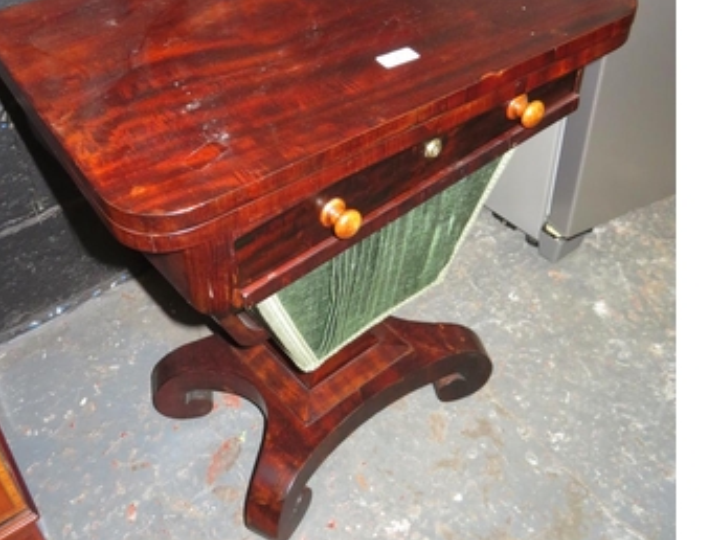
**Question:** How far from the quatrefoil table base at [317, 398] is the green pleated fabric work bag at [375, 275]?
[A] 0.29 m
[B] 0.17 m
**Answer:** [A] 0.29 m

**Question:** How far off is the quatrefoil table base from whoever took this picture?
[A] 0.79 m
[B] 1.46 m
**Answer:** [B] 1.46 m

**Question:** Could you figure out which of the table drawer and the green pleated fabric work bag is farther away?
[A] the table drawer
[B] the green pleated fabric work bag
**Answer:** [B] the green pleated fabric work bag

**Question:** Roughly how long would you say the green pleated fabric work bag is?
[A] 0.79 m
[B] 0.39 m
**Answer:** [B] 0.39 m

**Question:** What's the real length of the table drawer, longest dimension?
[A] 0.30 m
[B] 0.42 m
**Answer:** [B] 0.42 m

